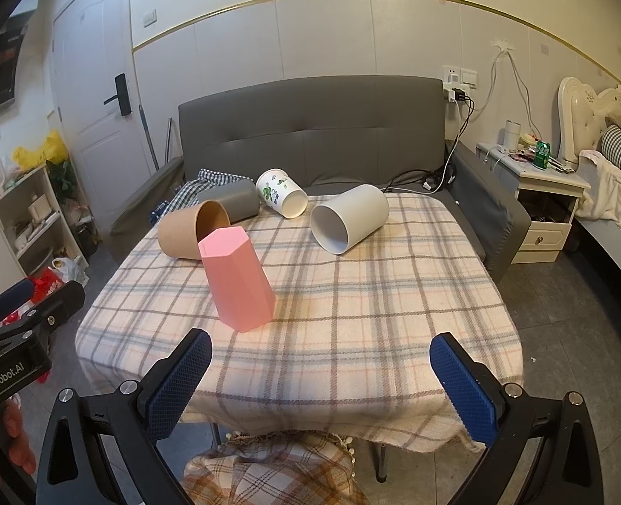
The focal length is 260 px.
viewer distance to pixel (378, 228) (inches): 16
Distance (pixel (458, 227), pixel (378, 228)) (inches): 5
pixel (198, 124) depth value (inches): 39
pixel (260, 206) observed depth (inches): 20
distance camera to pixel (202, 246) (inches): 9
